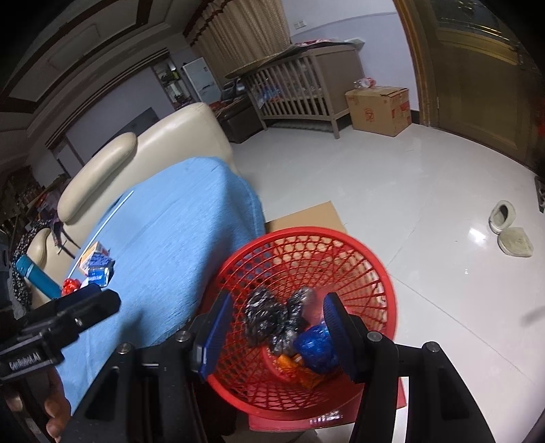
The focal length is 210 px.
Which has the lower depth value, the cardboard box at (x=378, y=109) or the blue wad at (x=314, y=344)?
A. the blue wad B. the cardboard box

A.

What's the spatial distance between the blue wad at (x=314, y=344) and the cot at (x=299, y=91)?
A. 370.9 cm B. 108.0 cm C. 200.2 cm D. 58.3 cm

C.

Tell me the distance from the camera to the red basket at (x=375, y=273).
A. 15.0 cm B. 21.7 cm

B.

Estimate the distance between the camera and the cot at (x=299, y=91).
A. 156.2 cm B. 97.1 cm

A.

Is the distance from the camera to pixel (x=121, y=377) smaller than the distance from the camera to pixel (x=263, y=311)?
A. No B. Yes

B.

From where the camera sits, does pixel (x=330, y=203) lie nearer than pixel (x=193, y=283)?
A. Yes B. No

B.

